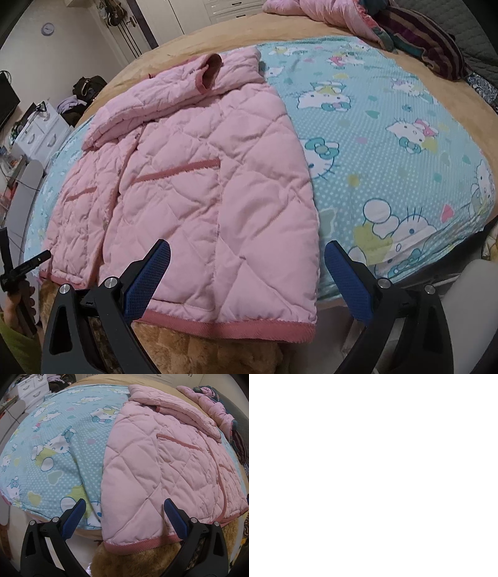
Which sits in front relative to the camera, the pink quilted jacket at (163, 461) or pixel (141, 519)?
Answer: pixel (141, 519)
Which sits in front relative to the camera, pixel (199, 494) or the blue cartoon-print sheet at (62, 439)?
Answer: pixel (199, 494)
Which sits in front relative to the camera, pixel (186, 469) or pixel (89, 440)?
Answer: pixel (186, 469)
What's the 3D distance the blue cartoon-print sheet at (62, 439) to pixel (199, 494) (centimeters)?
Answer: 28.7
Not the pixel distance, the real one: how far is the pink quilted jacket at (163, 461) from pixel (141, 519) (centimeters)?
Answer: 9.8
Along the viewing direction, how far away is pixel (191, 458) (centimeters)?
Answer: 15.8
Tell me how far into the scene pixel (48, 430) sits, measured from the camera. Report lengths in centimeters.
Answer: 18.0
